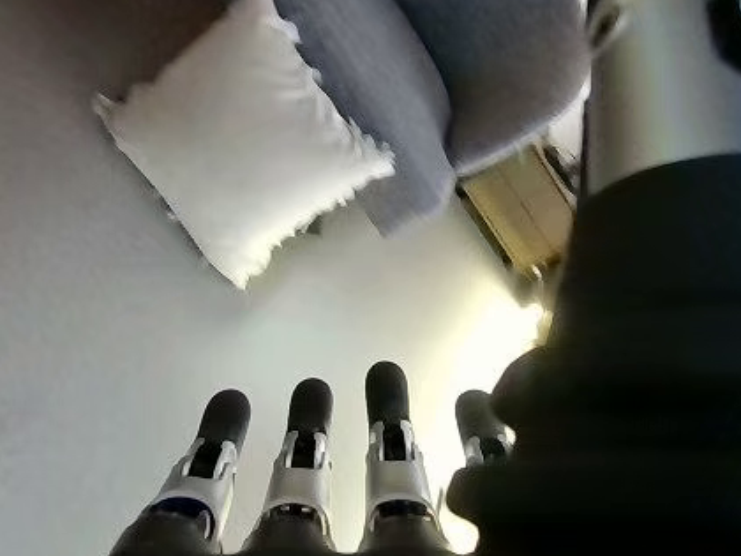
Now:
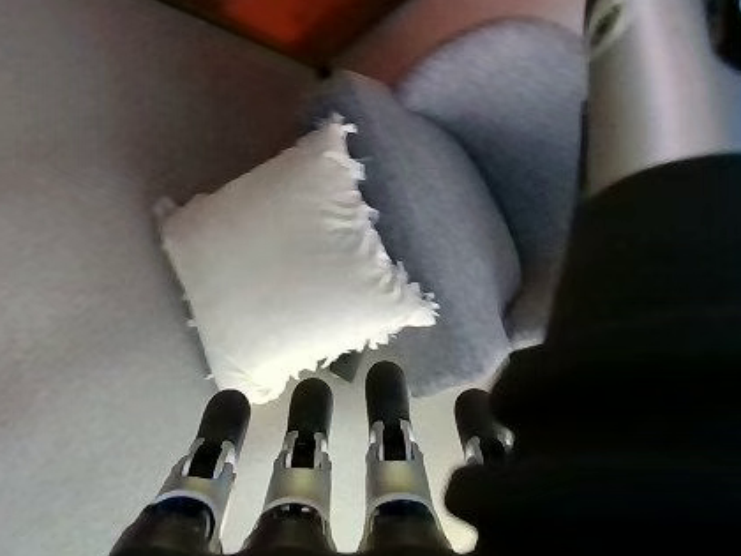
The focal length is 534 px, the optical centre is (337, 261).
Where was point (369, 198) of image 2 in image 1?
[310, 59]
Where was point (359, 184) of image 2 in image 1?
[297, 47]
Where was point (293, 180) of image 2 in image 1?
[236, 58]
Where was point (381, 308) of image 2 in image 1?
[346, 167]
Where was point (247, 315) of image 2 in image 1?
[225, 198]
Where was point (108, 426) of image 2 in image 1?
[137, 324]
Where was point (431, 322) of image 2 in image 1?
[390, 170]
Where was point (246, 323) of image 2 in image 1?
[226, 207]
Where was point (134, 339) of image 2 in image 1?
[128, 245]
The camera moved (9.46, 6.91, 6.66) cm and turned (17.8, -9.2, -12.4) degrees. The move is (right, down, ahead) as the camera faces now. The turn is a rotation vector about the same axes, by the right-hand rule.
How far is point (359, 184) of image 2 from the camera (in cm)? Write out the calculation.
Same point in image 1: (297, 47)
Lens distortion: small
With the camera's turn undone = (297, 47) rotated by (-17.8, 9.2, 12.4) degrees = (409, 227)
Parallax in x = 409 - 359 = 50 px
Pixels from centre = 409 - 337 = 72 px
Depth = (focal length * move right - pixels from centre * move ahead) / parallax = (534 * 9.46 - 72 * 6.66) / 50 = (5051.64 - 479.52) / 50 = 4572.12 / 50 = 91.4 cm
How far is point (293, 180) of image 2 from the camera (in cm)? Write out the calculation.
Same point in image 1: (236, 58)
Lens distortion: small
With the camera's turn undone = (236, 58) rotated by (-17.8, 9.2, 12.4) degrees = (352, 227)
Parallax in x = 352 - 293 = 59 px
Pixels from centre = 352 - 337 = 15 px
Depth = (focal length * move right - pixels from centre * move ahead) / parallax = (534 * 9.46 - 15 * 6.66) / 59 = (5051.64 - 99.9) / 59 = 4951.74 / 59 = 83.9 cm
